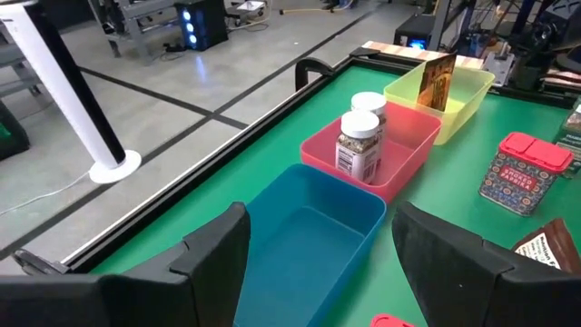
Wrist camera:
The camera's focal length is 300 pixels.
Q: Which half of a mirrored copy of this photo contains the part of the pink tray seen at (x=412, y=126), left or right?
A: left
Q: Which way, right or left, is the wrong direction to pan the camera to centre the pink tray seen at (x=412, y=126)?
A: left
